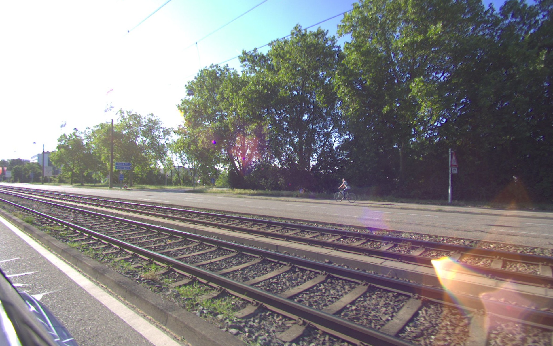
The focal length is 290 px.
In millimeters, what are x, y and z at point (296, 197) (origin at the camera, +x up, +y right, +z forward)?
(-2276, 2297, 26766)

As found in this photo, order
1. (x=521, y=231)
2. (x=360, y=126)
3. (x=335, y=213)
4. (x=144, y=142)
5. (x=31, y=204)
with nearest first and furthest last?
(x=521, y=231) → (x=335, y=213) → (x=31, y=204) → (x=360, y=126) → (x=144, y=142)

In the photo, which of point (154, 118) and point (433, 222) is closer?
point (433, 222)

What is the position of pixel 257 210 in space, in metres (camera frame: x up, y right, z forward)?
(-1.93, -0.78, 14.61)

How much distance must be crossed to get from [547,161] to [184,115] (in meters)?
37.5

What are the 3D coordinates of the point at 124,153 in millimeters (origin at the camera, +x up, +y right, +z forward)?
(3097, -24892, 48473)

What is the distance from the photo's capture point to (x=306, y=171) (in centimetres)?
3222

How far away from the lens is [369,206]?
18909 millimetres

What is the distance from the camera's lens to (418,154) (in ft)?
78.5

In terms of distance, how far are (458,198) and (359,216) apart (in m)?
12.5

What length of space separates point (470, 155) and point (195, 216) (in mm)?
19217

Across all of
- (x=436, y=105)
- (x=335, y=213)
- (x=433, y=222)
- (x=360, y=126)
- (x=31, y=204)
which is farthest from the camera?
(x=360, y=126)

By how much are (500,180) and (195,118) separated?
104 ft

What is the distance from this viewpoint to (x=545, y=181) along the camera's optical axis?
1788cm

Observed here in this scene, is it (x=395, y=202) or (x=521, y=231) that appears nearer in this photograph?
(x=521, y=231)

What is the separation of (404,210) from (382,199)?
7397 mm

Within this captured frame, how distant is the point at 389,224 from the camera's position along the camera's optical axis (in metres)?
9.94

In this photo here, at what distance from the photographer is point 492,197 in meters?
19.7

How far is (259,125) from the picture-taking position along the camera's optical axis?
2957 cm

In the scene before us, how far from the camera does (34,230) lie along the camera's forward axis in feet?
24.9

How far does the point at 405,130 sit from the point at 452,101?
4.94 metres

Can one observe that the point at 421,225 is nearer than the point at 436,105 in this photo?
Yes

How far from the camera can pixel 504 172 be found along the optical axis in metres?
19.6
